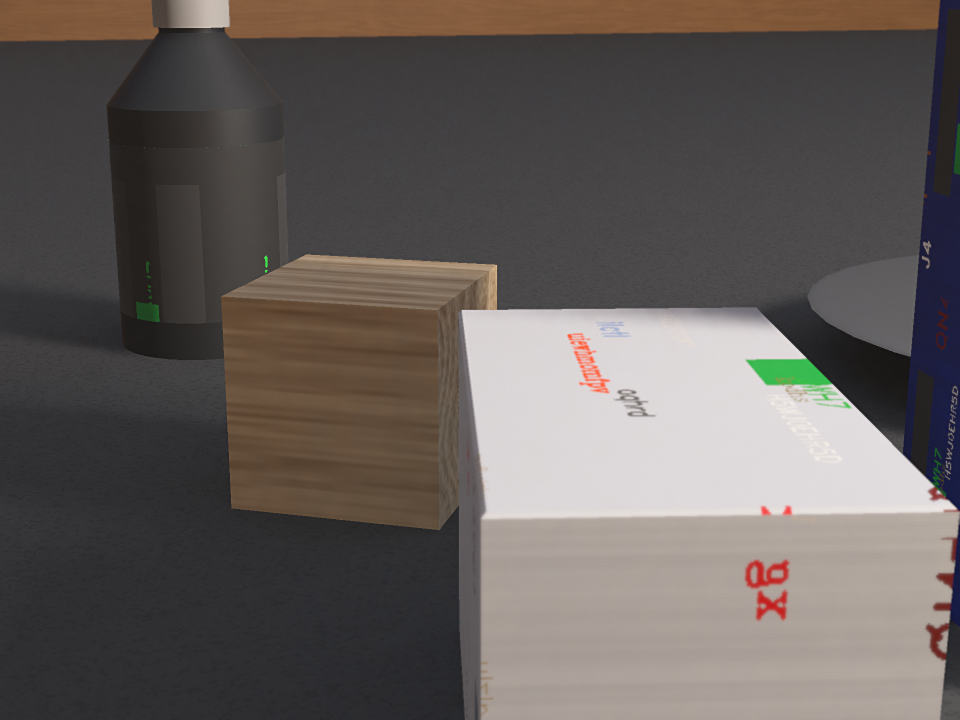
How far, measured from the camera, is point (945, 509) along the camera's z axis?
20.0cm

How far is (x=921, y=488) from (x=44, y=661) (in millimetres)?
204

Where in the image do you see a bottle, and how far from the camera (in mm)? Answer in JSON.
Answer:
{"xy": [193, 182], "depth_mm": 550}

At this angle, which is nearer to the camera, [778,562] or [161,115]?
[778,562]

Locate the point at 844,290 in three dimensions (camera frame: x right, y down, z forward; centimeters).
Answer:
(15.3, -2.9, 60.0)

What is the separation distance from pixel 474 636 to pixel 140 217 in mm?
368

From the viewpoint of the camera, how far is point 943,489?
1.118ft

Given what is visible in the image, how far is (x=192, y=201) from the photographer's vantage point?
552 mm

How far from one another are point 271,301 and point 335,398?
0.032 m

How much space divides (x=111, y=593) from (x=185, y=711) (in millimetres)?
66

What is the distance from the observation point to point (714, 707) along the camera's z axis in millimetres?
207

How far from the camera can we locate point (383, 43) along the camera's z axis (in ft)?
9.922

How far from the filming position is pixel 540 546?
0.199m

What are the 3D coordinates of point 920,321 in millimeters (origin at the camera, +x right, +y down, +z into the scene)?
(108, -9, 349)

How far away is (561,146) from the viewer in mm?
1257

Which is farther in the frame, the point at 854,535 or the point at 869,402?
the point at 869,402

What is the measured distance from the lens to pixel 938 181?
0.337m

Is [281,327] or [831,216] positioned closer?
[281,327]

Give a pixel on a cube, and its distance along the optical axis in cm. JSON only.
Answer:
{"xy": [349, 387], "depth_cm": 39.2}
